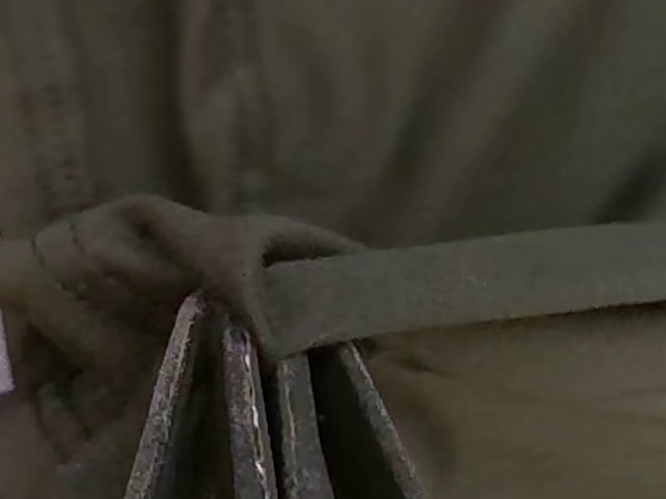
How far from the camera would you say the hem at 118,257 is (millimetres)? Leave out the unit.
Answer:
150
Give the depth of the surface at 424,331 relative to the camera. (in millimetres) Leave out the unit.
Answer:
165
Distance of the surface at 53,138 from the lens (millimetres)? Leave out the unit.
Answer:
169
